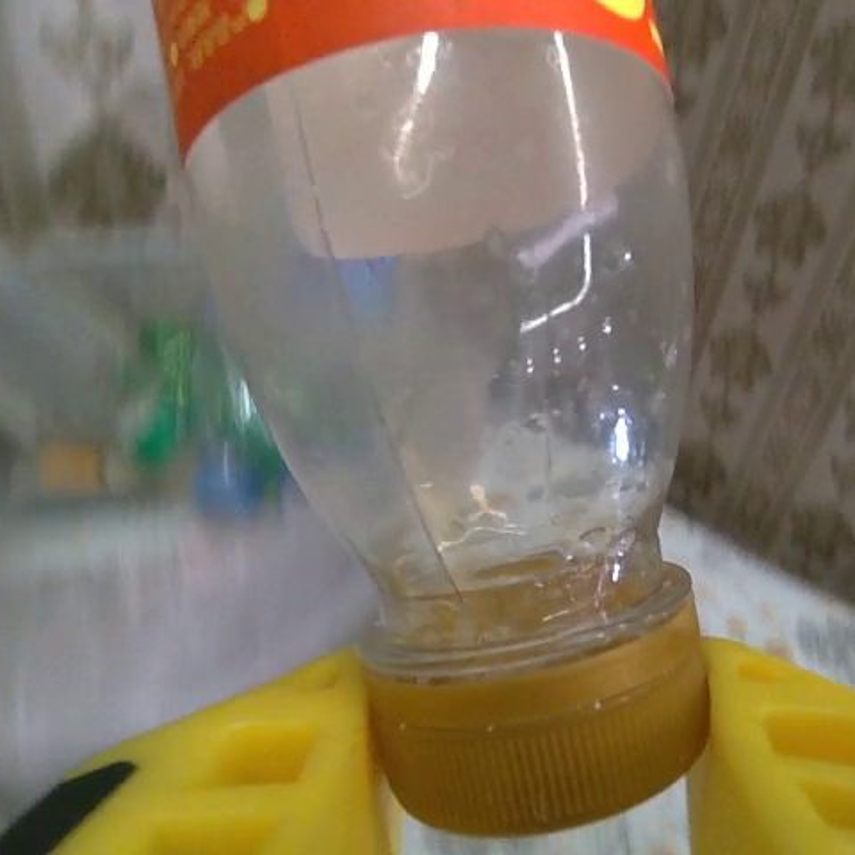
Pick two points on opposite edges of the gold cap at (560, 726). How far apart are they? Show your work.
Physical span ≈ 3.6 cm
Endpoints: (384, 770), (708, 691)
Apparent span = √((708 − 384)² + (770 − 691)²) = 333 px
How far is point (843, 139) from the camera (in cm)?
56.6
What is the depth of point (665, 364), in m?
0.09
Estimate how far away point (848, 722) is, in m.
0.07
